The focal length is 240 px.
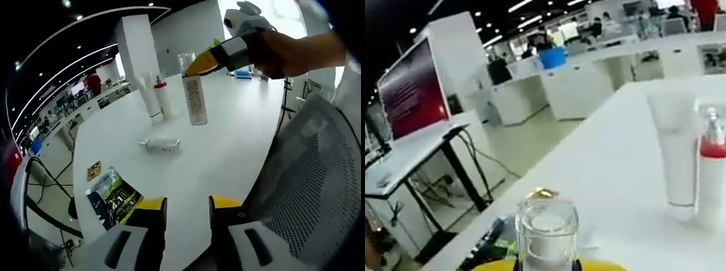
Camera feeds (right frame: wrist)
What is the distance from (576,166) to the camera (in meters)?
0.54

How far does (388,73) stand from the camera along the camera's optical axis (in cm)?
60.6

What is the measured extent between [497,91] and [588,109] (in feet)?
5.33

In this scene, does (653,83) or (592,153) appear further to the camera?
(653,83)

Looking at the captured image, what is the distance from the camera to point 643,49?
2.20 meters

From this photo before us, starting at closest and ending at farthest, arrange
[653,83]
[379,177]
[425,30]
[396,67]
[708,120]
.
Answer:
1. [708,120]
2. [379,177]
3. [396,67]
4. [653,83]
5. [425,30]

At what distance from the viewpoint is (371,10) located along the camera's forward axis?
99.86 inches

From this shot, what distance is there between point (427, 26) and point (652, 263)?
5.02m

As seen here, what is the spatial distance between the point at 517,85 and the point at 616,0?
351.0 centimetres

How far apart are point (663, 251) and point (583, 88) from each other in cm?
269.5

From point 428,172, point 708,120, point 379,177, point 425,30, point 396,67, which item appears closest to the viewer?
point 708,120

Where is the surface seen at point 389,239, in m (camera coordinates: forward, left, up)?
(1.899, 1.640, -1.036)

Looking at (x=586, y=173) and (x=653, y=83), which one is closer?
(x=586, y=173)

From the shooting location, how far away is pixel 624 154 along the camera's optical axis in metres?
0.50

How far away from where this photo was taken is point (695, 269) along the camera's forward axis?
0.20m

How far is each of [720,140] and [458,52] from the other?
4.75 metres

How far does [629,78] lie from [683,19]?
1587 mm

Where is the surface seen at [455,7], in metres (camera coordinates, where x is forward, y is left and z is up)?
(4.109, 1.830, 2.671)

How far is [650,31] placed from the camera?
464.3cm

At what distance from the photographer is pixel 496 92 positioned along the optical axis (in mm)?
3818

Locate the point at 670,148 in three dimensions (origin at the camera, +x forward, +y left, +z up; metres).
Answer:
(0.250, -0.146, -0.013)

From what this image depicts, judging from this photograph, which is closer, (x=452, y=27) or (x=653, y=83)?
(x=653, y=83)

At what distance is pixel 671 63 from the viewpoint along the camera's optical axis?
6.444 feet
